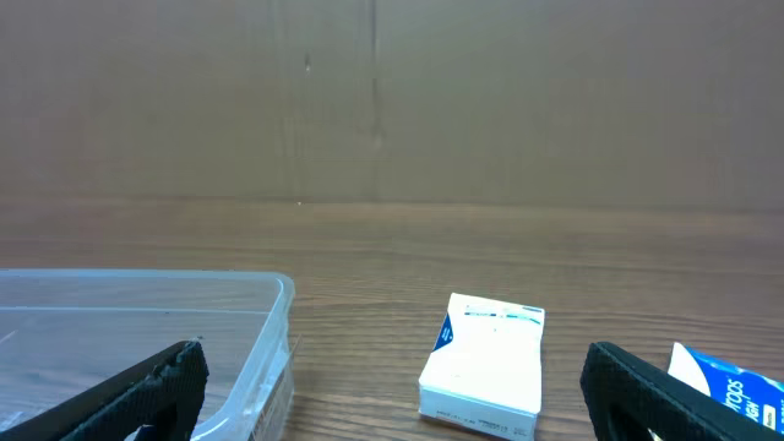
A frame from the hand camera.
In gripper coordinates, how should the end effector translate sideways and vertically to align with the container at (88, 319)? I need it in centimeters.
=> You'd move 24.9 centimeters left and 14.0 centimeters down.
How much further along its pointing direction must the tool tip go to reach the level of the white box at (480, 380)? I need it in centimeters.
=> 13.1 centimeters forward.
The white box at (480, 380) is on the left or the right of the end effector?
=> I'm going with right.
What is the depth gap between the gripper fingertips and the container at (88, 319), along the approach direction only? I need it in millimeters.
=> That'd be 188 millimeters.
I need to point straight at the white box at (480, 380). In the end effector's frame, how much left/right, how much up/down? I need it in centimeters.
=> Go 6.3 centimeters right and 14.4 centimeters down.
